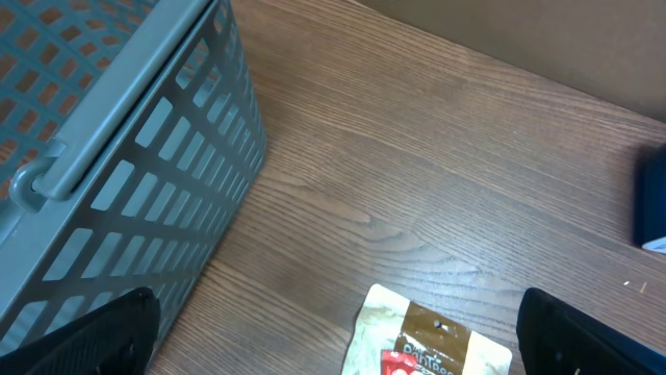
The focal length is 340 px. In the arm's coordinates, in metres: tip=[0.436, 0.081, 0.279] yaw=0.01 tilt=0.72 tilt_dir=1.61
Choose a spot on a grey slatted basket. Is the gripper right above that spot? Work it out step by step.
Grey slatted basket: pixel (128, 193)
Going straight down, the gripper lands at: (338, 288)
Error right in the picture ≈ -0.109 m
Error up in the picture ≈ 0.050 m
Picture right, in the arm's axes = (cos(yaw), sin(yaw)) = (cos(0.01), sin(0.01)) = (1.000, 0.010)
Picture up, in the arm's axes = (-sin(yaw), cos(yaw)) = (-0.010, 1.000)
Move = error right × picture right + error up × picture up = -0.109 × (1.000, 0.010) + 0.050 × (-0.010, 1.000) = (-0.110, 0.049) m
New position = tip + move = (0.436, 0.081) + (-0.110, 0.049) = (0.326, 0.130) m
Length of the move = √((-0.110)² + 0.049²) = 0.120 m
Lined up (within 0.02 m)? 0.120 ≥ 0.02, so no
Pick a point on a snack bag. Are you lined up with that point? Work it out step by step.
Snack bag: pixel (408, 342)
Going straight down, the gripper lands at: (338, 288)
Error right in the picture ≈ 0.071 m
Error up in the picture ≈ -0.052 m
Picture right, in the arm's axes = (cos(yaw), sin(yaw)) = (cos(0.01), sin(0.01)) = (1.000, 0.010)
Picture up, in the arm's axes = (-sin(yaw), cos(yaw)) = (-0.010, 1.000)
Move = error right × picture right + error up × picture up = 0.071 × (1.000, 0.010) + (-0.052) × (-0.010, 1.000) = (0.072, -0.051) m
New position = tip + move = (0.436, 0.081) + (0.072, -0.051) = (0.508, 0.030) m
Length of the move = √(0.072² + (-0.051)²) = 0.088 m
Lined up (within 0.02 m)? 0.088 ≥ 0.02, so no
